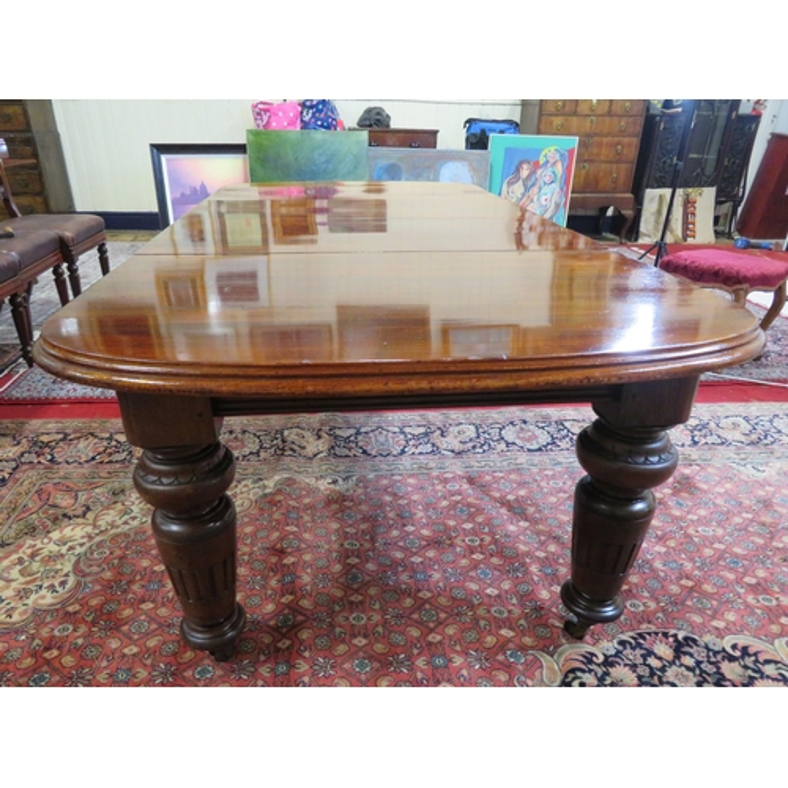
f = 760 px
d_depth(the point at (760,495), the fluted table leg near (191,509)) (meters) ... 0.4
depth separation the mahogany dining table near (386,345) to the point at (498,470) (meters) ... 0.6
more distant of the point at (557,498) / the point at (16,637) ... point at (557,498)
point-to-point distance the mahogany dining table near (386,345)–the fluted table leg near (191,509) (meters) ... 0.5
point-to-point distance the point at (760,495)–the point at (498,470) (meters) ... 0.6
